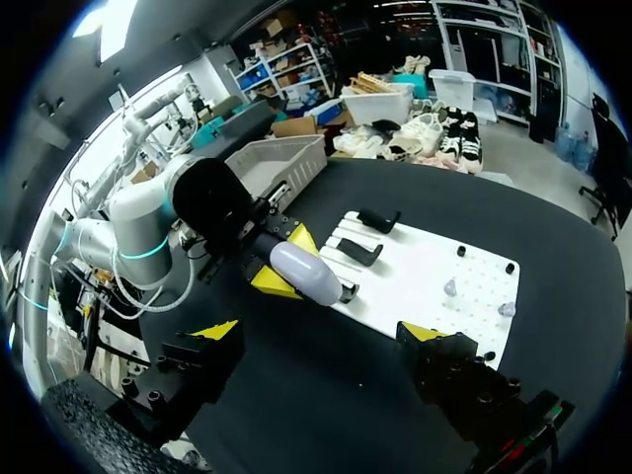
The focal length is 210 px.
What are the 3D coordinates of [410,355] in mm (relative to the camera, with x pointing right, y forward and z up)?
(41, 80, -49)

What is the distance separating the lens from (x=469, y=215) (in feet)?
0.91

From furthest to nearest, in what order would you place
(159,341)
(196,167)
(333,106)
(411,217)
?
(333,106), (159,341), (411,217), (196,167)

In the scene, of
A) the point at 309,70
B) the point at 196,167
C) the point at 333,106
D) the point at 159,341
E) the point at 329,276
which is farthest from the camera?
the point at 309,70

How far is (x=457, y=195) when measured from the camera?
30.7 centimetres

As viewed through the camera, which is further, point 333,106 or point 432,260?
point 333,106

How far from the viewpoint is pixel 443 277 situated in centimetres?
23.2

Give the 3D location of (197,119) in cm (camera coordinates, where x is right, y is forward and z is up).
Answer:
(-82.4, 102.9, 86.4)

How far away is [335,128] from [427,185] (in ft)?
5.75

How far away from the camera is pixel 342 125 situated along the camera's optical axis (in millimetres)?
1759

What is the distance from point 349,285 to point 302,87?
12.551 ft

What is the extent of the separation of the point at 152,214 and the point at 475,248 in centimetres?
46.8

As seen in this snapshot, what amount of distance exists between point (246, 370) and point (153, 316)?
0.37m

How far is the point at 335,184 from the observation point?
439mm

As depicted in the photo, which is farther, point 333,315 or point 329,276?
point 333,315

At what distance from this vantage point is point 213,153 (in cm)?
116.4

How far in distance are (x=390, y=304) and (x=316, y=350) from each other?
11.1cm

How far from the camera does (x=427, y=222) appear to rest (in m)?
0.30

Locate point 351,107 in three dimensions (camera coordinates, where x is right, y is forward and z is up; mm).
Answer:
(184, 1038, 849)

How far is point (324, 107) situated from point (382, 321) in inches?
91.60

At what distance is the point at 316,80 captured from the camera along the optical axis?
268.1 centimetres

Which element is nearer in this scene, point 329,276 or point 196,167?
point 329,276

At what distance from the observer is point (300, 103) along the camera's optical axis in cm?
286.9
